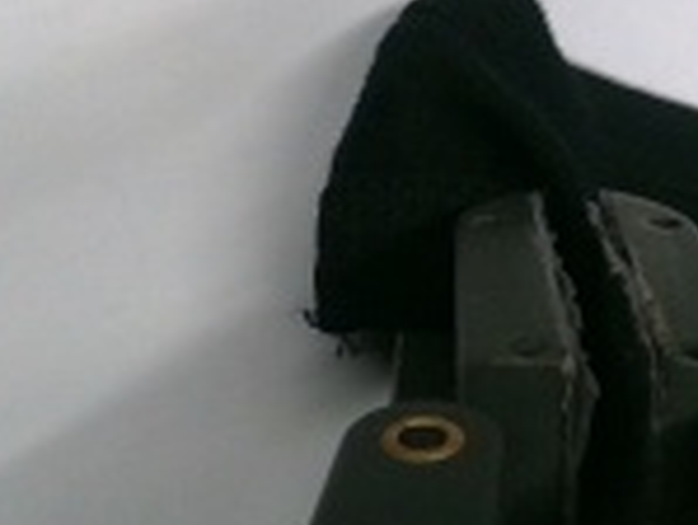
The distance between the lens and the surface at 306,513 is 0.110 m.
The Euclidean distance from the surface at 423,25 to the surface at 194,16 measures 0.043 m.
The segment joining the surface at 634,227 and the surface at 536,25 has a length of 0.028 m.
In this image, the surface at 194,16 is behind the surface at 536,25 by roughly 0.023 m.
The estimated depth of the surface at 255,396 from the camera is 0.114 m.
